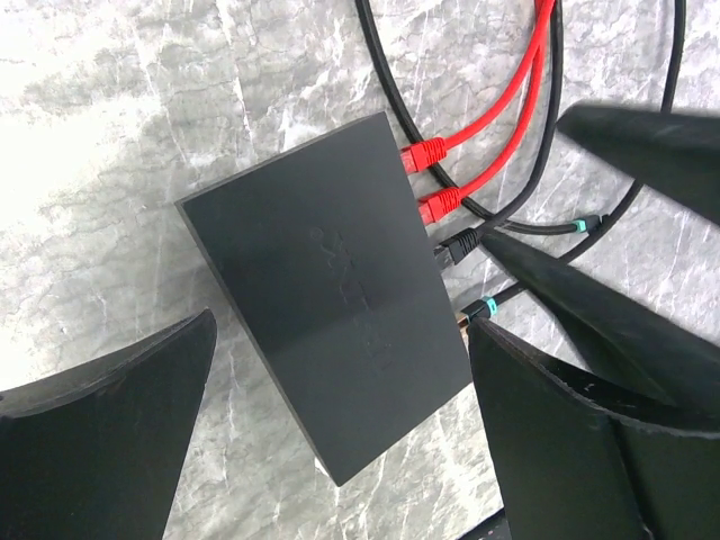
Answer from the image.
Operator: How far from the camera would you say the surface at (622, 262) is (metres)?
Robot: In this image, the depth of the surface at (622, 262) is roughly 0.354 meters.
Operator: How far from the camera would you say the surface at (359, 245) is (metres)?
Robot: In this image, the depth of the surface at (359, 245) is roughly 0.205 meters.
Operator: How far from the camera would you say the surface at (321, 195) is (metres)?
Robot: In this image, the depth of the surface at (321, 195) is roughly 0.192 meters.
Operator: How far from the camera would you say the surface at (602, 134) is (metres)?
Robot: In this image, the depth of the surface at (602, 134) is roughly 0.106 meters.
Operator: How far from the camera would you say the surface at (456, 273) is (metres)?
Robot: In this image, the depth of the surface at (456, 273) is roughly 0.270 meters.
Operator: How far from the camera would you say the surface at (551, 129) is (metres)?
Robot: In this image, the depth of the surface at (551, 129) is roughly 0.283 meters.
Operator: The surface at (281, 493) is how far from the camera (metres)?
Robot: The surface at (281, 493) is at a depth of 0.237 meters.
